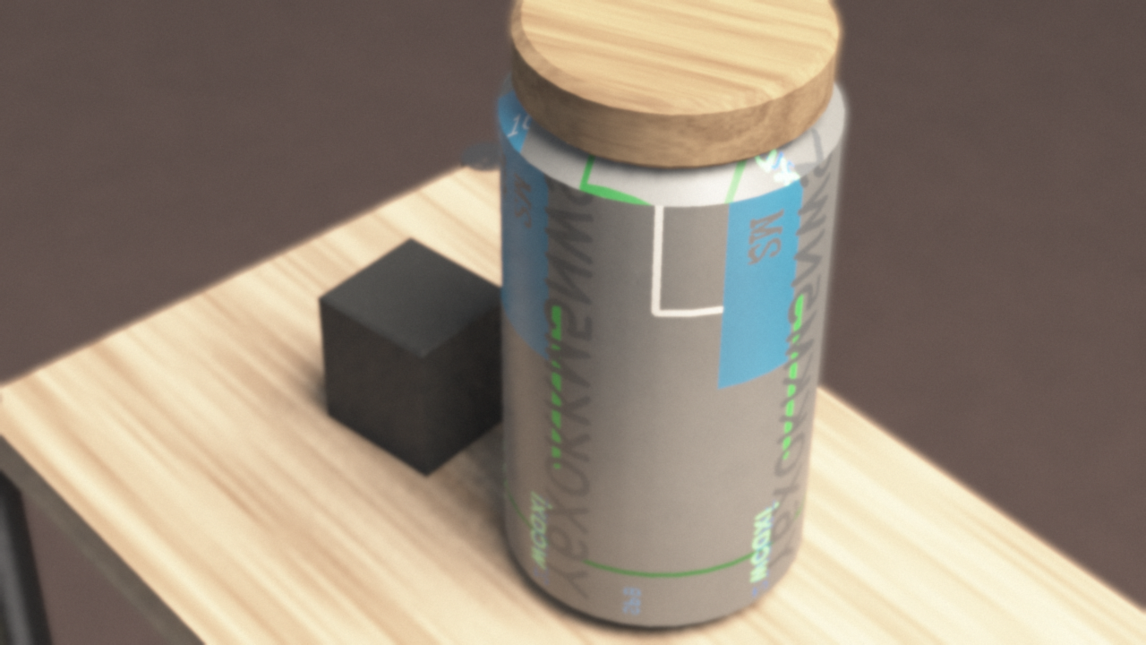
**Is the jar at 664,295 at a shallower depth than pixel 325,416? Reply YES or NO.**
YES

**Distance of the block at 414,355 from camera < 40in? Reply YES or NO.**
YES

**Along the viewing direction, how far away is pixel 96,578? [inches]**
82.4in.

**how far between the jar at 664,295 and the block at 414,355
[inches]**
I get 3.7in.

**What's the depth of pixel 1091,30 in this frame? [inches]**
It's 113.1in away.

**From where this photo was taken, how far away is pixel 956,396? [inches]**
90.7in.

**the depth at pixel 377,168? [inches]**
I'd say 103.1in.

